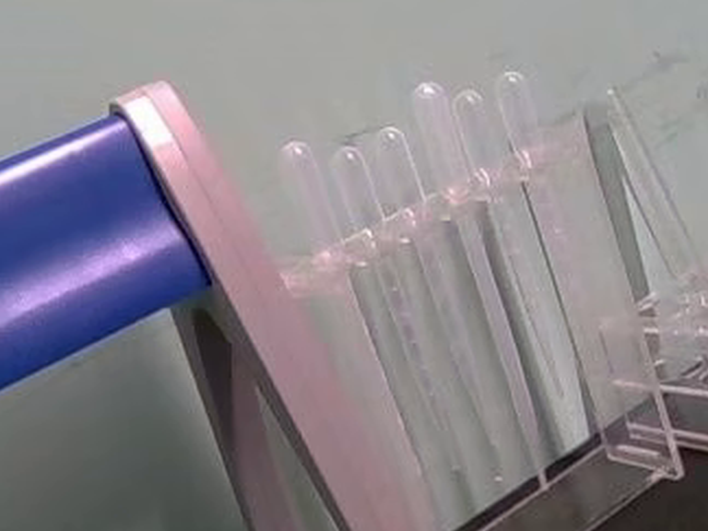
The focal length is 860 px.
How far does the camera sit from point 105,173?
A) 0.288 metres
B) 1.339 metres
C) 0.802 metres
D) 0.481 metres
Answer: A)
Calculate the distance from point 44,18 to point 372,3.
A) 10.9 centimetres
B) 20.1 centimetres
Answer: B)
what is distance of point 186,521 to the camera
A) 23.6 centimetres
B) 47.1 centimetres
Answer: B)
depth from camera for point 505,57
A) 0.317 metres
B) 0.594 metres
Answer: B)
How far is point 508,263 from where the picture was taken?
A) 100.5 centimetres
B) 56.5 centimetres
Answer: B)
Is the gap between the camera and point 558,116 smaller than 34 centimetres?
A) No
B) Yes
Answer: A)
